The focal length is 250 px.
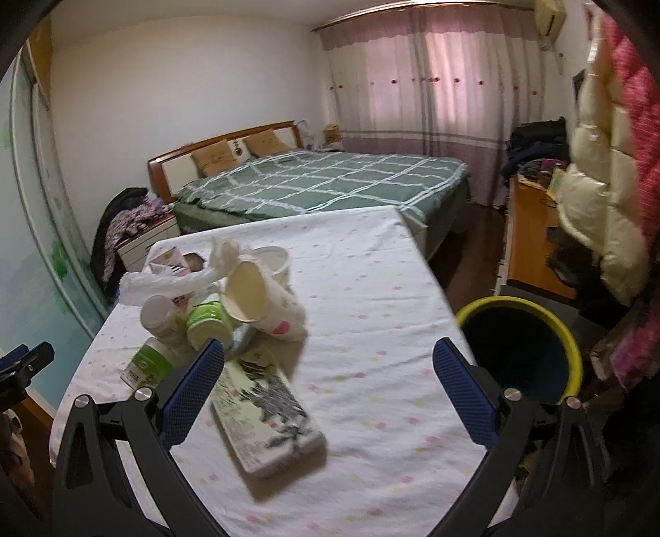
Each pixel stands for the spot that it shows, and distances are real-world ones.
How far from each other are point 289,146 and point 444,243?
7.155 feet

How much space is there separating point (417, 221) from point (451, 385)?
1.827ft

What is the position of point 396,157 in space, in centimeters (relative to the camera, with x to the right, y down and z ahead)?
(64.1, -106.0, 215.2)

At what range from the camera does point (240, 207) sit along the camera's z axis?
55.73 inches

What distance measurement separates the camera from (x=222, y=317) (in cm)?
26.9

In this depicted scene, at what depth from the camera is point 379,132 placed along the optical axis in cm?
294.5

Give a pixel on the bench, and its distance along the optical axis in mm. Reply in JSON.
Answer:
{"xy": [371, 298], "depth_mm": 349}

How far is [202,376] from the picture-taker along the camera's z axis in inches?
3.41

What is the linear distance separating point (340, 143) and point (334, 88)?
88.0 cm

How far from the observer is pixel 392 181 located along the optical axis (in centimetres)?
147.9

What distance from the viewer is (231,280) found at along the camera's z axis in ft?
0.90

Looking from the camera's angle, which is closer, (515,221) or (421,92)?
(515,221)

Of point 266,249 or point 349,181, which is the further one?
point 349,181

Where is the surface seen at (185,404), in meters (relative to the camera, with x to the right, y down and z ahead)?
(-0.050, 0.047, 0.070)

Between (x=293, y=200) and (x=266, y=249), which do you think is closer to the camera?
(x=266, y=249)

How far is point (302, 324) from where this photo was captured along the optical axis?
0.959 feet

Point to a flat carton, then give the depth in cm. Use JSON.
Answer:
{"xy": [266, 409], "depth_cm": 19.4}

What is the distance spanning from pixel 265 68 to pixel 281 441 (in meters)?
3.55

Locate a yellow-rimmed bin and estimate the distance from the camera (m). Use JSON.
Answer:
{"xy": [522, 355], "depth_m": 0.349}

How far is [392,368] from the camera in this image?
9.86 inches
